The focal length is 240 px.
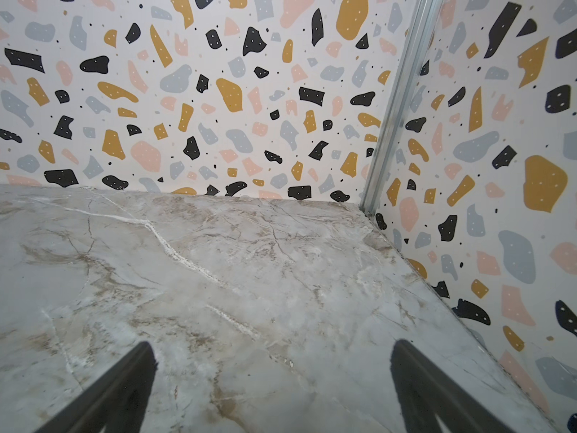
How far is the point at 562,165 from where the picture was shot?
0.279 metres

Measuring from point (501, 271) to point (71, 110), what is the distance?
0.724 metres

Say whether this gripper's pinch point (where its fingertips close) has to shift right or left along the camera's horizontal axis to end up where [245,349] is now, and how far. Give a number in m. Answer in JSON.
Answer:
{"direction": "left", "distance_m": 0.035}

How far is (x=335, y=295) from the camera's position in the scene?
0.308 m

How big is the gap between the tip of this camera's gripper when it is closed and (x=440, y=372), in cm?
5.6

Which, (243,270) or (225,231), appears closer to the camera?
(243,270)

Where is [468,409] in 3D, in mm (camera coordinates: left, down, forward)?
(-46, 46, 65)

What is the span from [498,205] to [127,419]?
1.399 feet

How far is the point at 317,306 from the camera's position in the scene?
0.288 m

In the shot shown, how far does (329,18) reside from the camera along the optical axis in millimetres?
437

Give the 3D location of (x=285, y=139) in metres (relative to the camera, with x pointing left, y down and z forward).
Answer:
(0.009, -0.152, 0.512)

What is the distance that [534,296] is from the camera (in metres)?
0.295

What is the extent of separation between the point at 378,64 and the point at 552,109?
28.3 cm

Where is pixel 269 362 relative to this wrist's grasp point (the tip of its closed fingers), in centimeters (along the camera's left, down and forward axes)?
(1.1, 7.5, 12.7)

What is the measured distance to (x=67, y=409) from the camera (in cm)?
6.0

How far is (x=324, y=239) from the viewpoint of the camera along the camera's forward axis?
1.369 feet

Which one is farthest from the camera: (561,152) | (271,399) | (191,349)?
(561,152)

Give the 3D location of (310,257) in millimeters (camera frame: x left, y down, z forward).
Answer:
(-32, 57, 366)

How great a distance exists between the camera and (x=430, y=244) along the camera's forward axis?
0.441 meters

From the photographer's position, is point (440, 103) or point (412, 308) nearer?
point (412, 308)

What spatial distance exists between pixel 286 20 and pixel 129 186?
0.433 m

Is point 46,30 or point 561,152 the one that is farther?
point 46,30

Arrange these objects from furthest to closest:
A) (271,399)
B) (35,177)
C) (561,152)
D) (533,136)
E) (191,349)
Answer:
1. (35,177)
2. (533,136)
3. (561,152)
4. (191,349)
5. (271,399)

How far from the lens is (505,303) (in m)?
0.322

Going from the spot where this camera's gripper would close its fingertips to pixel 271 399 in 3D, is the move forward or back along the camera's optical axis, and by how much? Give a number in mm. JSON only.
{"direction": "forward", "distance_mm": 102}

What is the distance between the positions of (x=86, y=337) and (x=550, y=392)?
47.2 cm

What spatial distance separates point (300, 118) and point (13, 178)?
0.584 m
